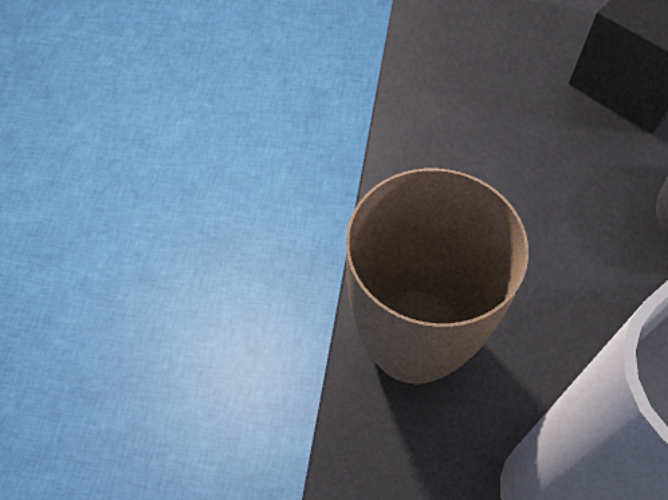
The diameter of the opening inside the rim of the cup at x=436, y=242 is 3 in.
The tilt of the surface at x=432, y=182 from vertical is 0°.
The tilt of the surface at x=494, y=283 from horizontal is 85°.
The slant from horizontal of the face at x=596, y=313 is 0°.
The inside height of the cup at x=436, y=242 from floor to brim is 5 in.
